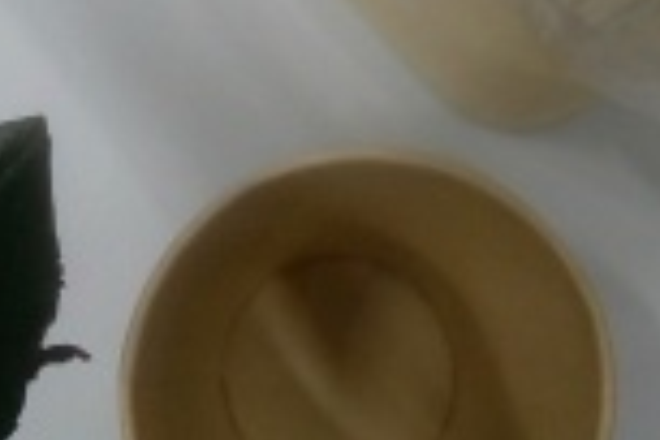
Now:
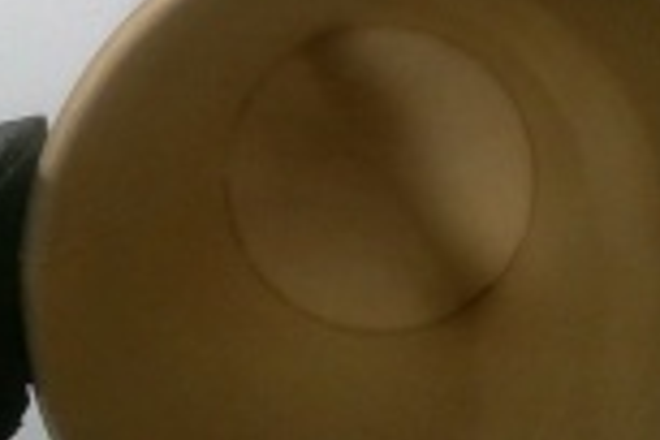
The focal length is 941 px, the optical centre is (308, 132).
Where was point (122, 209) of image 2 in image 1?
[168, 374]
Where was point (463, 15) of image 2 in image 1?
[399, 218]
